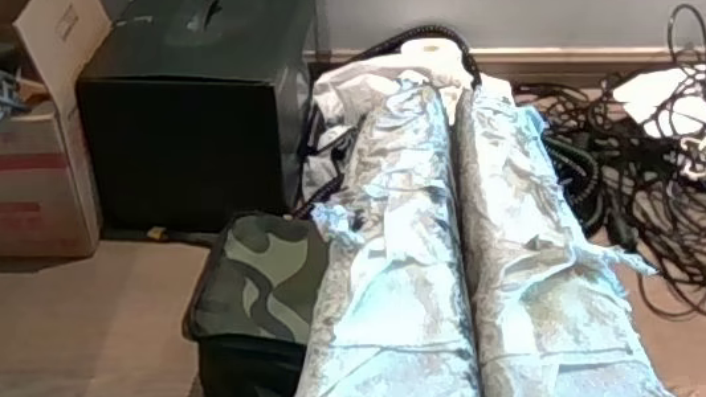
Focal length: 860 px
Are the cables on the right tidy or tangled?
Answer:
The cables on the right are tangled in a messy heap.
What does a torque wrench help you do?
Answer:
It helps you tighten a bolt or nut to a set torque.
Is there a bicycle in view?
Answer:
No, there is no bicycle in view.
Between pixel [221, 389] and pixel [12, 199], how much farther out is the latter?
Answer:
8.8 inches
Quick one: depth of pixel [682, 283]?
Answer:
42.8 inches
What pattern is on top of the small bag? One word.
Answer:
Camouflage
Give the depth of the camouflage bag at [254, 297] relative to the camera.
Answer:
33.5 inches
